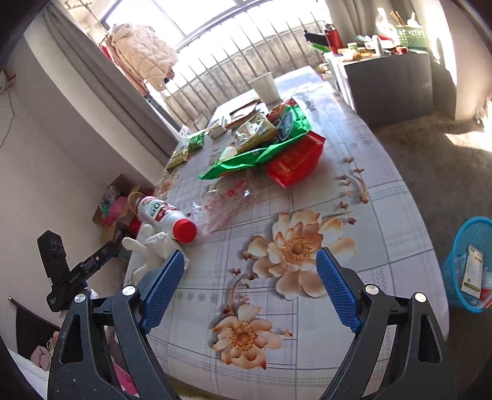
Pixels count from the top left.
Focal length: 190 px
Operator: How wide does the red snack wrapper seen at x=298, y=160 measure?
Options: 0.096 meters | 0.024 meters | 0.190 meters | 0.048 meters
Robot: 0.048 meters
Operator: From the camera's point of view, which is nearer: the small bottle seen at x=154, y=211 or the red snack wrapper seen at x=298, y=160?
Options: the small bottle | the red snack wrapper
Robot: the red snack wrapper
